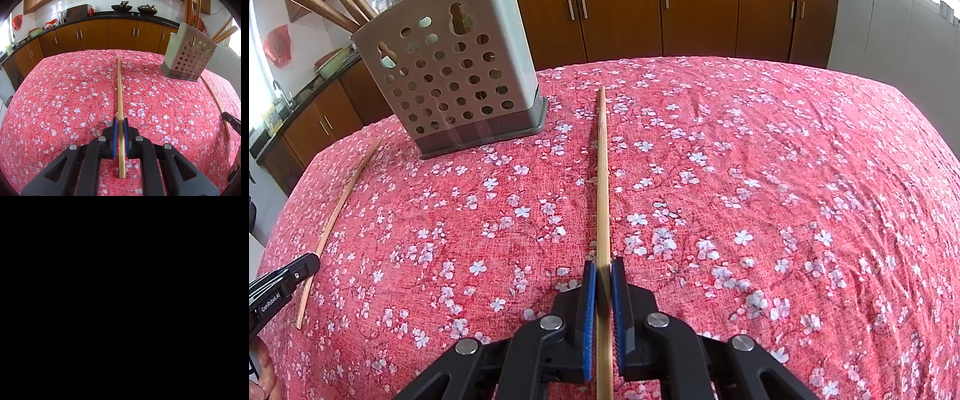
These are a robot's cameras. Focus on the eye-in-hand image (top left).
Please give distance of the flowered tablecloth located at (60, 98) from the spot at pixel (173, 65). -> Estimated: 25.7cm.
For this image, determine the depth of the spot at pixel (152, 46). -> Approximately 116.6cm.
What depth does the camera see the flowered tablecloth located at (60, 98) at? -> The flowered tablecloth located at (60, 98) sits about 15.4cm away.
